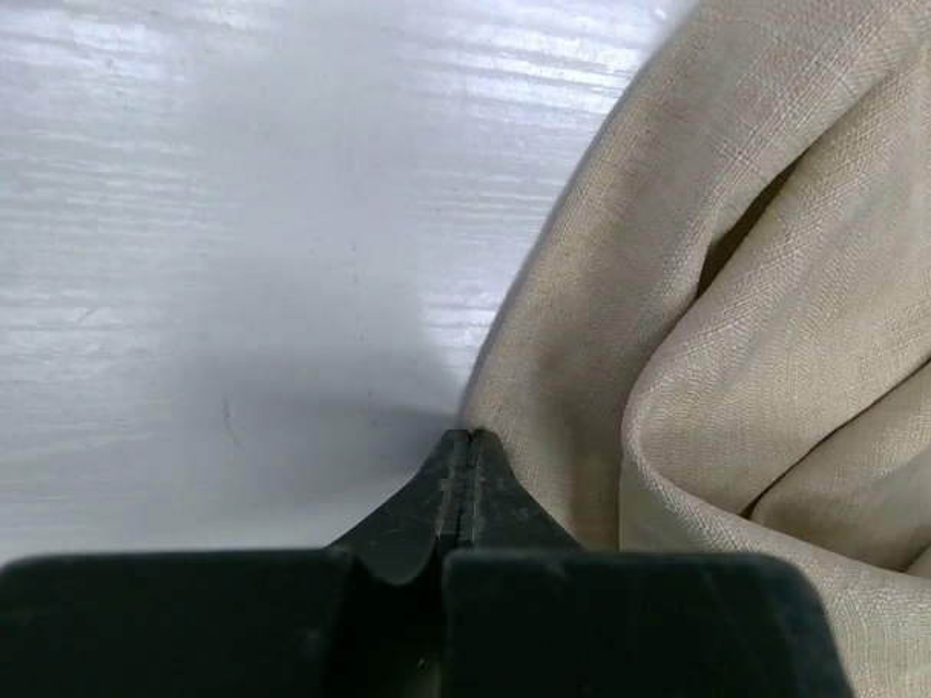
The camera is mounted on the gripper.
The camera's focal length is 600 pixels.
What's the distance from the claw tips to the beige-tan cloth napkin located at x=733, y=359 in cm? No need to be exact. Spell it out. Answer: Six centimetres.
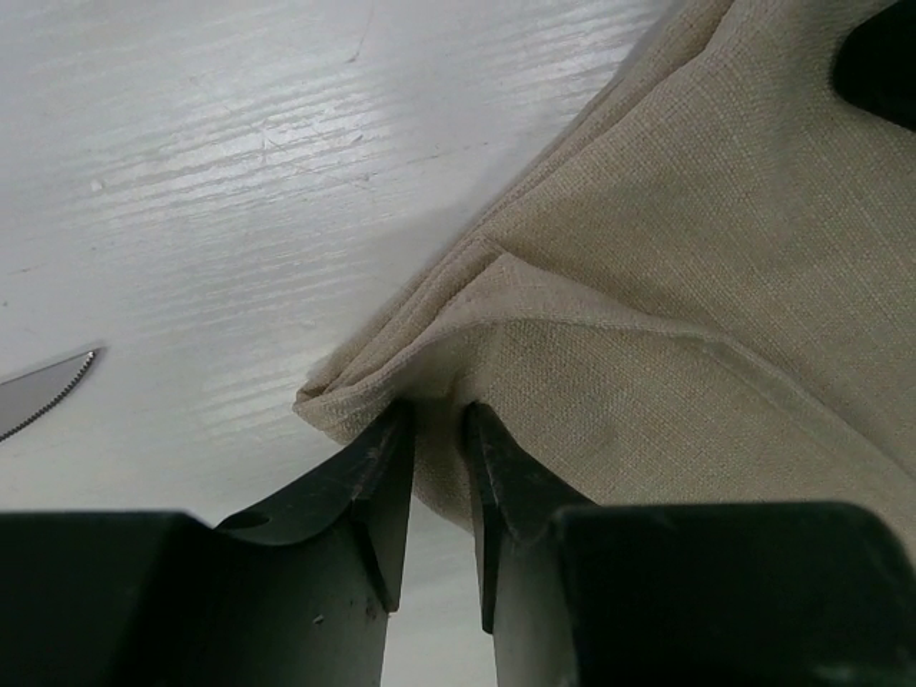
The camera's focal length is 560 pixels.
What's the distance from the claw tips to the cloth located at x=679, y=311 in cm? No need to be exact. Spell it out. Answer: Seven centimetres.
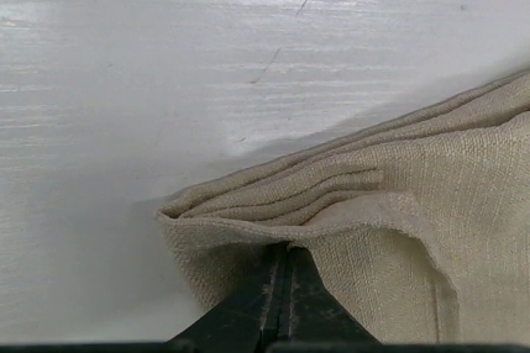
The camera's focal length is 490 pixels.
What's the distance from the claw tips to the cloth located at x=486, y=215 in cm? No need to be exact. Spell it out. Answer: Seven centimetres.
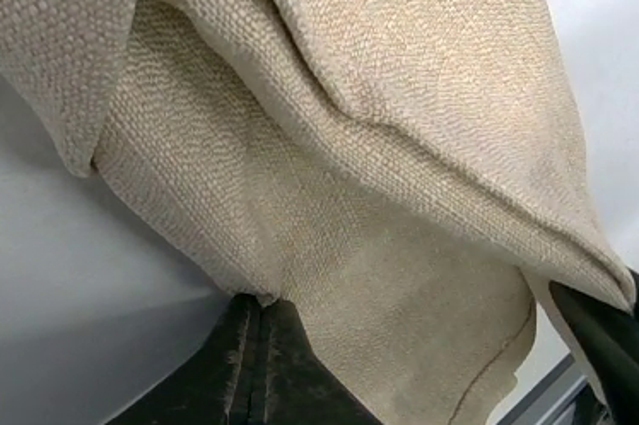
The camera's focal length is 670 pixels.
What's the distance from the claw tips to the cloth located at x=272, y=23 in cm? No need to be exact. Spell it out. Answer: Seven centimetres.
